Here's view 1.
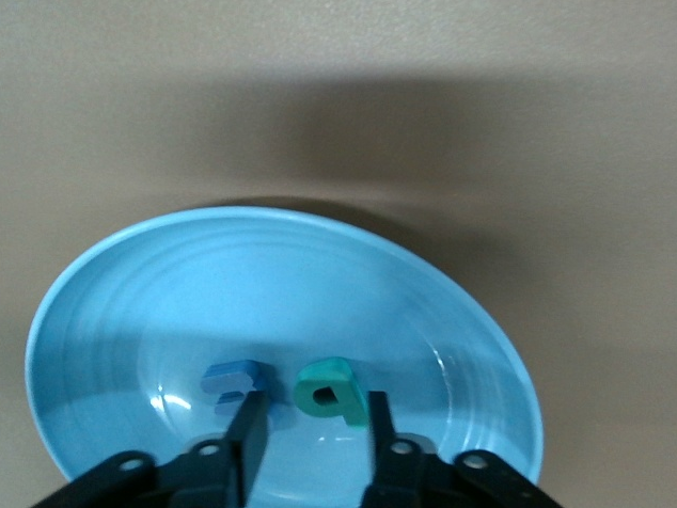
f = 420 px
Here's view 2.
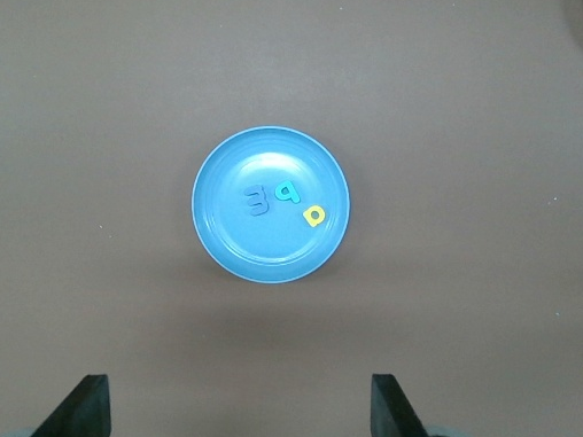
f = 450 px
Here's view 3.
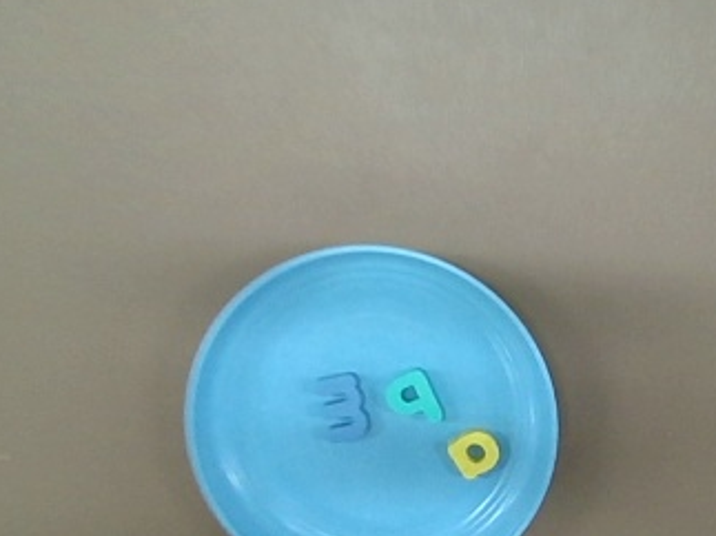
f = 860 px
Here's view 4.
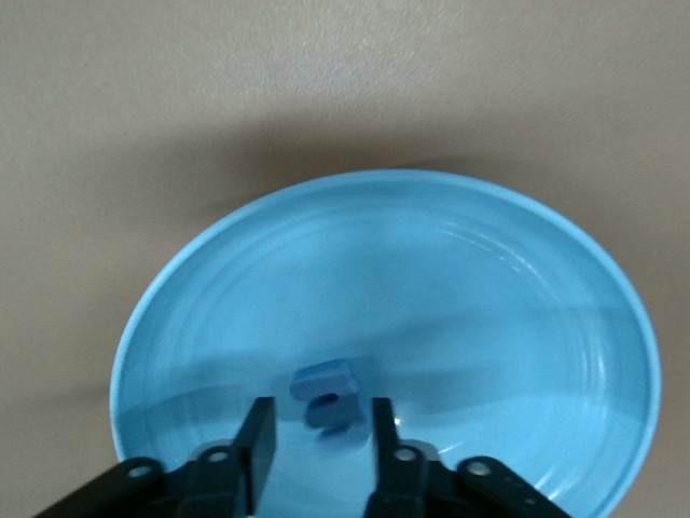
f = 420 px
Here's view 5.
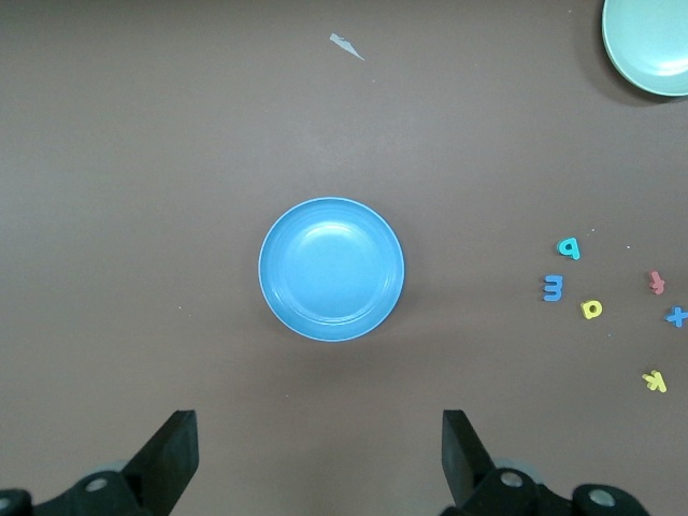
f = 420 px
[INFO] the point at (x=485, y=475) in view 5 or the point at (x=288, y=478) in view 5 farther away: the point at (x=288, y=478) in view 5
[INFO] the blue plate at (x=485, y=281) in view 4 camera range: 14 cm
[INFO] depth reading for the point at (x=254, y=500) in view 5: 63 cm
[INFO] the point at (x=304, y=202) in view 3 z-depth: 46 cm
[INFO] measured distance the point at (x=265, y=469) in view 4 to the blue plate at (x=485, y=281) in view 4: 10 cm
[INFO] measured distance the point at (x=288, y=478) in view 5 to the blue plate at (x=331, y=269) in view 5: 33 cm
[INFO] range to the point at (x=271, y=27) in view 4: 13 cm
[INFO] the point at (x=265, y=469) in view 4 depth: 15 cm
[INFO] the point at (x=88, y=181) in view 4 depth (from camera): 14 cm
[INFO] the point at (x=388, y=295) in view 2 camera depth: 60 cm
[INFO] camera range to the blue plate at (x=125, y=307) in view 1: 15 cm
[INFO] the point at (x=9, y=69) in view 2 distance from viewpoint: 55 cm
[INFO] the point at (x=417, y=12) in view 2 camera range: 55 cm
